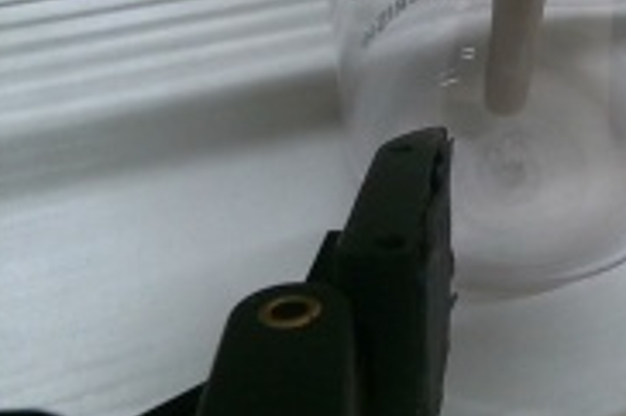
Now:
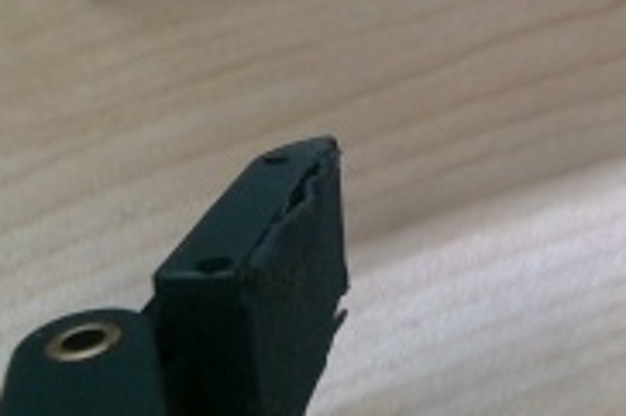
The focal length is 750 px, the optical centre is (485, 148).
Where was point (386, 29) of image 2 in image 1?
out of view
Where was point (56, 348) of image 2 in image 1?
on the gripper
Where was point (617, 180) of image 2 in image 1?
out of view
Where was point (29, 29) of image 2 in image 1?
out of view
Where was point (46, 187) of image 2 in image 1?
out of view
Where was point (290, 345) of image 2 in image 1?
on the gripper
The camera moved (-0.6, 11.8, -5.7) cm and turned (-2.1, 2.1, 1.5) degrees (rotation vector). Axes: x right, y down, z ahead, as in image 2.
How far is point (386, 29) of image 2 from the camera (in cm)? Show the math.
Same point in image 1: out of view, so can't triangulate
Depth by eye ≈ 17.4 cm
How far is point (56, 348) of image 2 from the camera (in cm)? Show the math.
Same point in image 1: it moves with the camera, so can't triangulate
Depth by eye ≈ 6.5 cm
